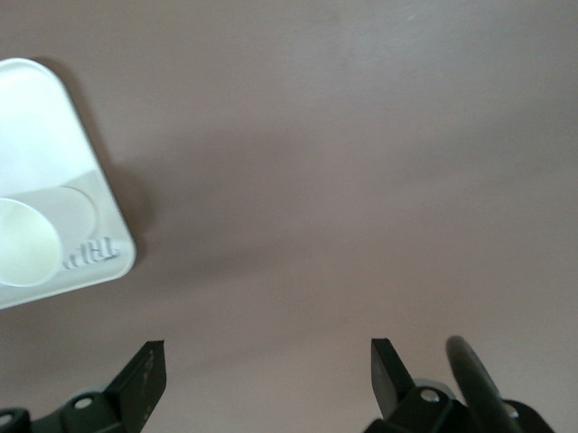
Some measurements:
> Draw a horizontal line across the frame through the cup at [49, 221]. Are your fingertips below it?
Yes.
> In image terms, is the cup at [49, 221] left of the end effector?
Yes
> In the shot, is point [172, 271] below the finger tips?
No.
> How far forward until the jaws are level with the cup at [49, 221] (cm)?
Approximately 11.3 centimetres.
